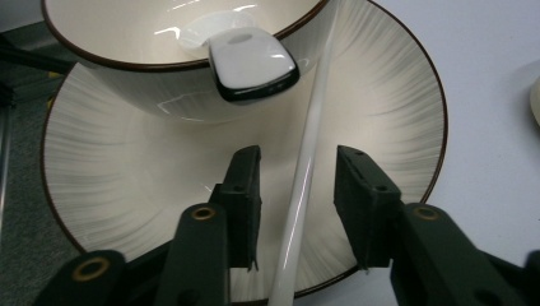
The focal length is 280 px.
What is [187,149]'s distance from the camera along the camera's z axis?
0.470 feet

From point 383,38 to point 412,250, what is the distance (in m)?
0.12

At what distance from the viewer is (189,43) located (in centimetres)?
14.7

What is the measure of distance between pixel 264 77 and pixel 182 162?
9.6cm

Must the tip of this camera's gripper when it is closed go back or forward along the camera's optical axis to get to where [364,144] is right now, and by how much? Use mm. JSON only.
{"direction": "forward", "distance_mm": 23}

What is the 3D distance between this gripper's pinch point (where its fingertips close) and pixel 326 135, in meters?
0.04

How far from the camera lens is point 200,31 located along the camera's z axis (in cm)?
15.1

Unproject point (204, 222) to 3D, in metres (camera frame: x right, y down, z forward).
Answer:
(-0.015, 0.016, 0.063)

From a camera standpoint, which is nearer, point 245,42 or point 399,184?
point 245,42

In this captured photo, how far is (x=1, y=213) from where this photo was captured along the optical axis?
2.626 feet

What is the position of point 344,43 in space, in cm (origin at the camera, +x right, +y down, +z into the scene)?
(4.4, -6.4, 16.2)

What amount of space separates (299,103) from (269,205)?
0.06 meters

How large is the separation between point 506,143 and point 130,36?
19.5cm

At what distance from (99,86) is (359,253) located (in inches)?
5.93

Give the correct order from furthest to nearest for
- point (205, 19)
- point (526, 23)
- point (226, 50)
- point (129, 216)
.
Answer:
point (526, 23), point (205, 19), point (129, 216), point (226, 50)

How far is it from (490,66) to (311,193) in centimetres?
13.6

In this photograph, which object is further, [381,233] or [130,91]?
[130,91]

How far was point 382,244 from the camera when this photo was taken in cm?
7.2

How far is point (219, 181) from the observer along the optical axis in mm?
134

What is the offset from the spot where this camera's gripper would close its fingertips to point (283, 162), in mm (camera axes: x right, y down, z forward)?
(-3, -3, 23)

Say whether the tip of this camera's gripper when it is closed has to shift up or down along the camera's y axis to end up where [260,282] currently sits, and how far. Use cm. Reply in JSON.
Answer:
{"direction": "down", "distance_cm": 3.8}

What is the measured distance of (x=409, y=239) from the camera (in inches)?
2.44

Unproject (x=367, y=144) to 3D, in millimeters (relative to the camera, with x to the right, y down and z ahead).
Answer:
(48, -4, 136)

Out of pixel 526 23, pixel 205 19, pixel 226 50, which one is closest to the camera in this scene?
pixel 226 50

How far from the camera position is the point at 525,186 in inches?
5.07

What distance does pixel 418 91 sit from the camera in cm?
13.0

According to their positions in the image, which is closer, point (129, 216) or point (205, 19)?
point (129, 216)
